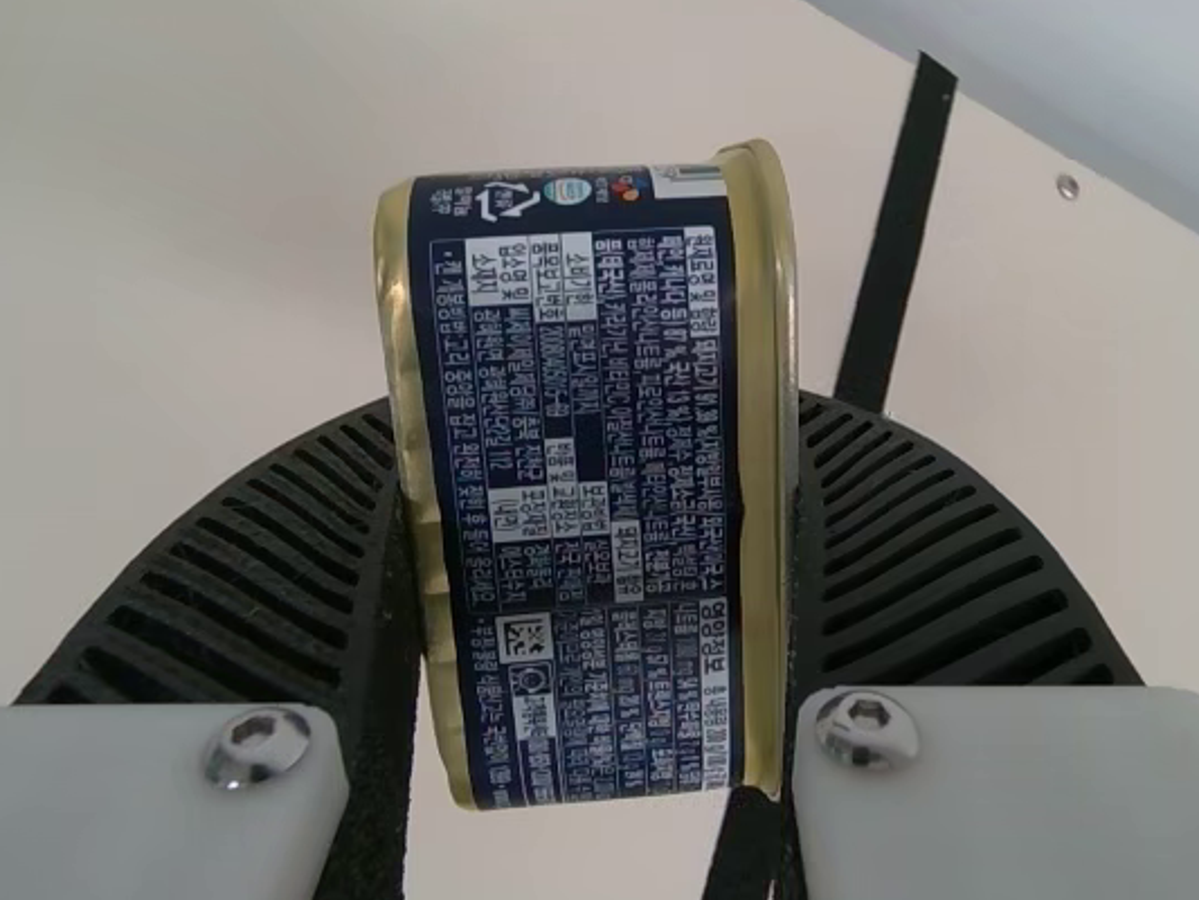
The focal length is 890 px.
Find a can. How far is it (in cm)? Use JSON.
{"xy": [590, 327], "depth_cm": 9.6}
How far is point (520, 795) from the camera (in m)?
0.109
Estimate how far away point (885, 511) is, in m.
0.097
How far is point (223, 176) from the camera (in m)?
0.308
